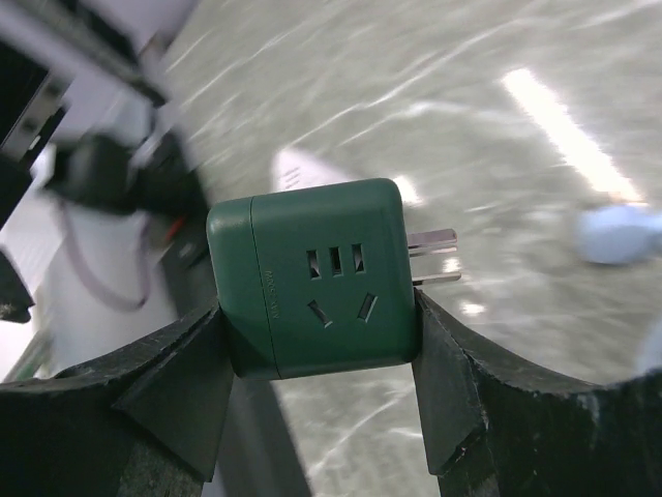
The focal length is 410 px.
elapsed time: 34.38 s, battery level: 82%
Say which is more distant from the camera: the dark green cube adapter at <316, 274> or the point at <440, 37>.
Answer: The point at <440, 37>
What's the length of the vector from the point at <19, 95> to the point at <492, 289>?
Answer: 29.3 cm
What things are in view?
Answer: In view are a green plug adapter, black gripper fingers, a marbled surface, a blurry light blue object, a blurry pale object and some dark equipment.
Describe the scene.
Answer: A gripper with two black fingers holds a dark green plug adapter with socket slots on its face and metal prongs on one side. Below it is a shiny grey marbled surface with a bright streak of reflected light. The background is blurry, with a light blue object on the right and dark equipment on the left.
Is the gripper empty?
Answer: No, the gripper is holding something.
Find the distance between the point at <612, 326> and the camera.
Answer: 24.2 cm
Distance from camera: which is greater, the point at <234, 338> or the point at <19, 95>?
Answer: The point at <19, 95>
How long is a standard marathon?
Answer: A standard marathon is about 42.2 kilometres long.
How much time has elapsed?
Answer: The elapsed time is 34.38 s.
